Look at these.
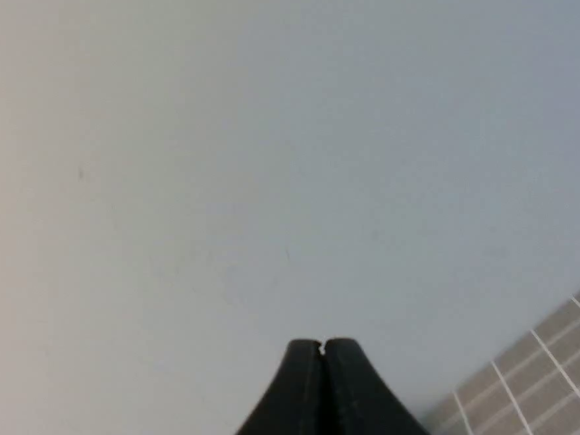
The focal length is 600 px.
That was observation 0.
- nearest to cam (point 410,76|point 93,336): point 410,76
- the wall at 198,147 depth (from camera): 48.9 cm
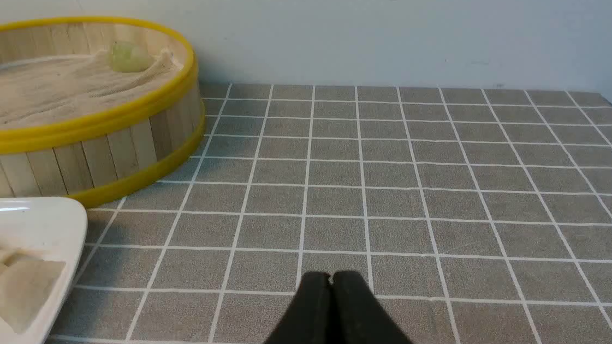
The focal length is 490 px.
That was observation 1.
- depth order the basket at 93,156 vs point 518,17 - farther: point 518,17
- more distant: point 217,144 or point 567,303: point 217,144
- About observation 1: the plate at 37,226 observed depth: 33.2 cm
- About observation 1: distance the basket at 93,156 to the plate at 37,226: 5.9 cm
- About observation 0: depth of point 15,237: 51.0 cm
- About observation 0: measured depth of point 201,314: 57.0 cm
